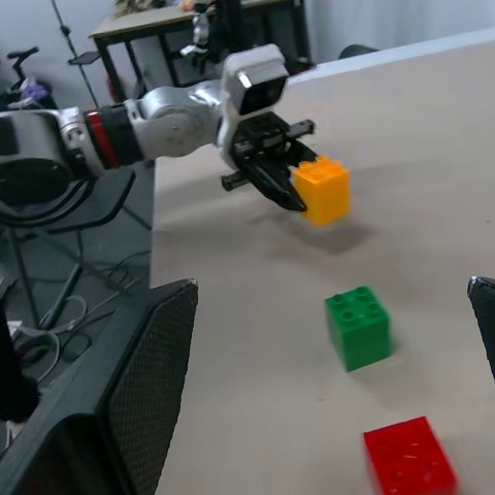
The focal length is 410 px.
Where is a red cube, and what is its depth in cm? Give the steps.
Pixel: (408, 463)
Edge pixels: (372, 473), (443, 454)
Apparent size = sqrt((443 - 372)^2 + (473 - 454)^2) = 73 px
Actual size: about 3.0 cm
Distance from the camera = focal length * actual size / apparent size = 410 * 3.0 / 73 = 16.8 cm
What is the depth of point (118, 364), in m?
0.063
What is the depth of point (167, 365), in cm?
7.9
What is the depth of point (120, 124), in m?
0.367
